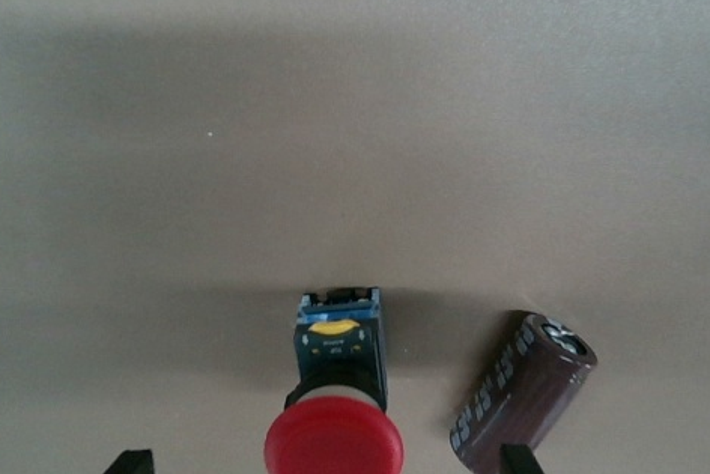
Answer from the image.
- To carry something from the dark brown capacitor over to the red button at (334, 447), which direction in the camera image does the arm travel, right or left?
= left
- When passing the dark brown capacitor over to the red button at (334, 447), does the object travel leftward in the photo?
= yes
